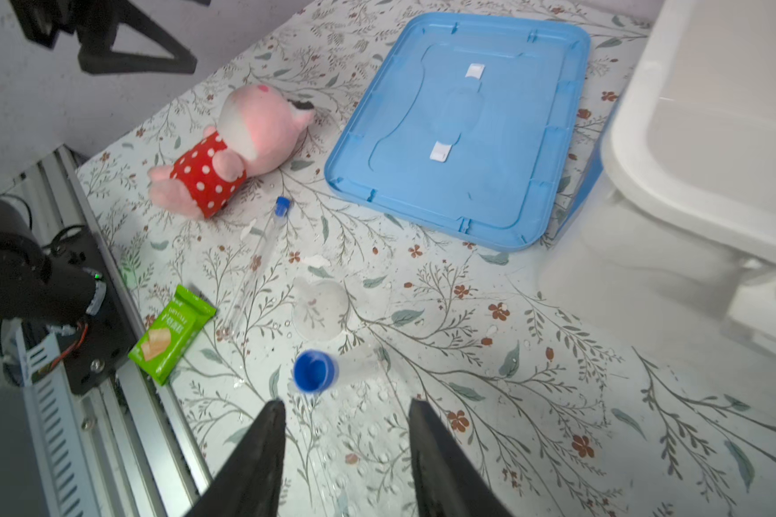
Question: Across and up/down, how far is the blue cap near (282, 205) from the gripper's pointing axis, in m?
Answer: left 0.073 m, down 0.029 m

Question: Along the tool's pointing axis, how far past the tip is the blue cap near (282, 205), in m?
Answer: roughly 0.273 m

